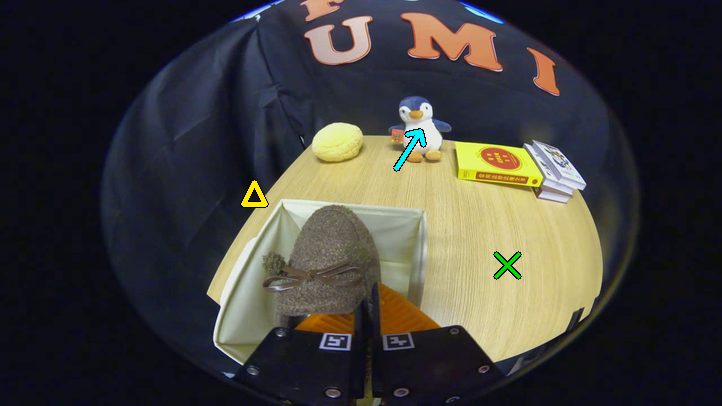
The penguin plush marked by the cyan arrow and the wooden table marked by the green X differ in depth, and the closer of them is the wooden table.
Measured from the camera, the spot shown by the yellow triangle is 85.7 centimeters away.
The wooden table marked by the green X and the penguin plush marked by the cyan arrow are 46.4 centimeters apart.
